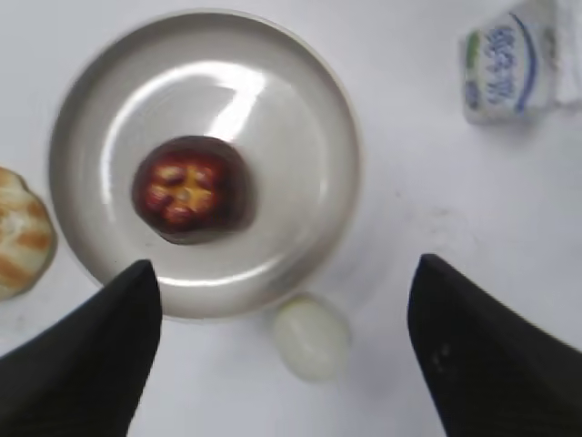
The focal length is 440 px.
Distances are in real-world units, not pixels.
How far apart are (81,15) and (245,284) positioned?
8.37 inches

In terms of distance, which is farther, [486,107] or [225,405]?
[225,405]

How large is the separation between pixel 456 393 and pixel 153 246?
252 mm

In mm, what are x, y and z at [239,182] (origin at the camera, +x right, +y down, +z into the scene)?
(-34, -12, 284)

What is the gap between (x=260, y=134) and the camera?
0.297m

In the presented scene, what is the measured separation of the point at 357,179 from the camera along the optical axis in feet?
0.964

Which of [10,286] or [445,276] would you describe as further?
[10,286]

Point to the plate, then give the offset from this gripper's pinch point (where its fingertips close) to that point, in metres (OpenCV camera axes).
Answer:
[300, 137], offset (0.006, -0.068, 0.173)

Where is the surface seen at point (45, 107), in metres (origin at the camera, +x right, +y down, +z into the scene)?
(-0.171, -0.065, 0.310)

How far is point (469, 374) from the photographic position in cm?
9.1

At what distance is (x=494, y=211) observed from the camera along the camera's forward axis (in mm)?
301

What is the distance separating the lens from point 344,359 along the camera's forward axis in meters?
0.315

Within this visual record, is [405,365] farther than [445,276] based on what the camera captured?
Yes

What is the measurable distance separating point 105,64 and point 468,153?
0.811 feet

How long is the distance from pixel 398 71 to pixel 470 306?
22.7 cm

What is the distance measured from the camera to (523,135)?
11.61 inches

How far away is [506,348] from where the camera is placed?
0.078 meters

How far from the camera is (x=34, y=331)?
0.325 m
